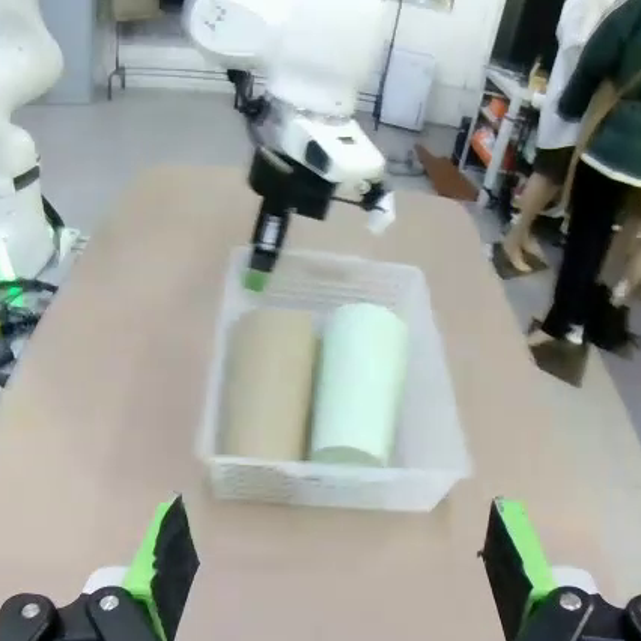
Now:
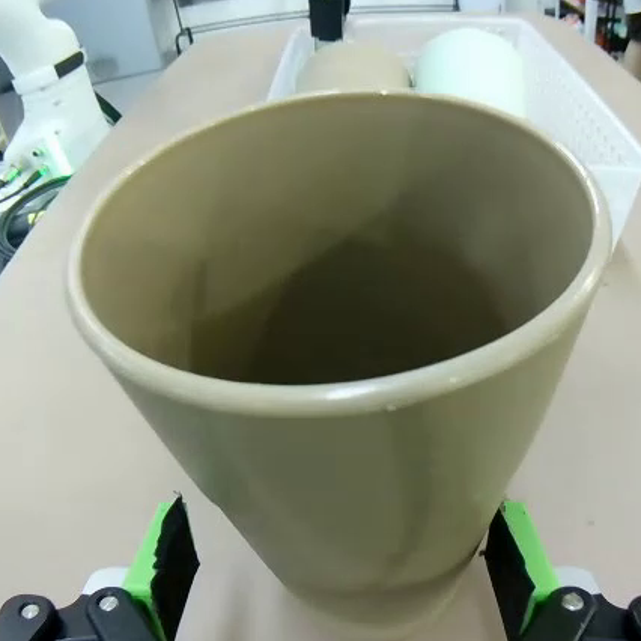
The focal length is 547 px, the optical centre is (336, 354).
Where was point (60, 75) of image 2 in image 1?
[17, 189]
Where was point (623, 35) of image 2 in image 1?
[530, 161]
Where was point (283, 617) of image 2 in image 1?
out of view
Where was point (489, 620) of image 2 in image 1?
out of view
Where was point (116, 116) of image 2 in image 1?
[58, 222]
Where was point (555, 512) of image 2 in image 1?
out of view
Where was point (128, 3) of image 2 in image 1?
[73, 32]
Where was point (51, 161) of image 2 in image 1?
out of view
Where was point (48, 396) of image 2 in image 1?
[46, 563]
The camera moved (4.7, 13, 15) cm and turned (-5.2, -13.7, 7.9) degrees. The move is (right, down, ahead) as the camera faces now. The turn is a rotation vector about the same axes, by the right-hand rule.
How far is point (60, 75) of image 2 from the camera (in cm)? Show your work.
Same point in image 1: (17, 189)
Lens distortion: too large to triangulate
Estimated depth ≈ 62.4 cm
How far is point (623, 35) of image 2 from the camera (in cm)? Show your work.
Same point in image 1: (530, 161)
Lens distortion: too large to triangulate
Estimated depth ≈ 208.8 cm
